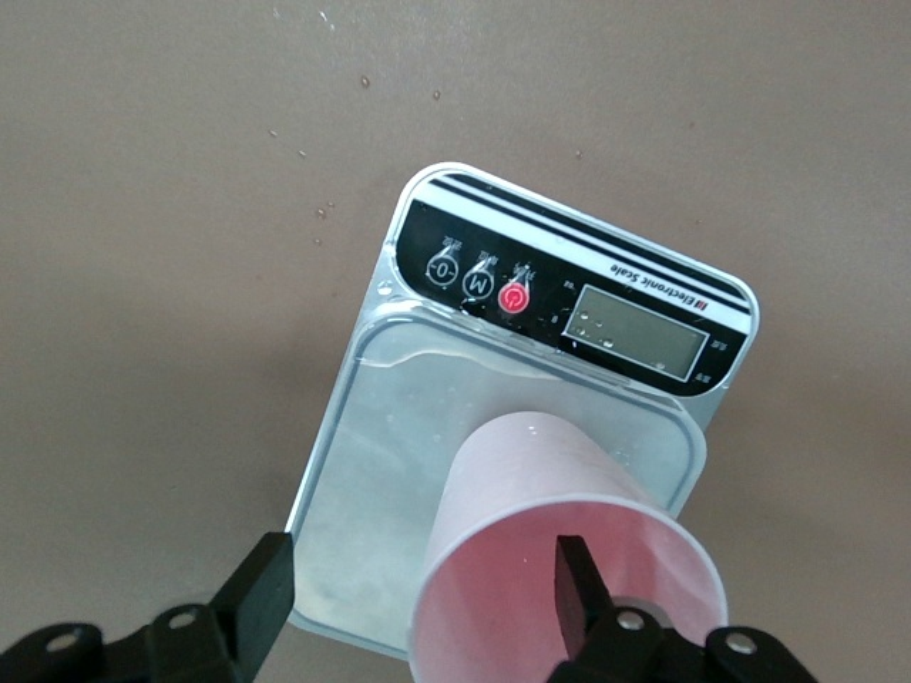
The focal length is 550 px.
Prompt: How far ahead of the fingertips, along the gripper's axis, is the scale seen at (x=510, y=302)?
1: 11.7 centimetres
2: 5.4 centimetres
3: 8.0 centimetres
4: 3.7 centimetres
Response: 2

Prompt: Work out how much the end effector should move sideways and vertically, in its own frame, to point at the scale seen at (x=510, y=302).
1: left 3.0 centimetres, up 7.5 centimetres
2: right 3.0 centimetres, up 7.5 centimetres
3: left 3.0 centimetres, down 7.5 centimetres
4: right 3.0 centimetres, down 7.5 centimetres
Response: 2

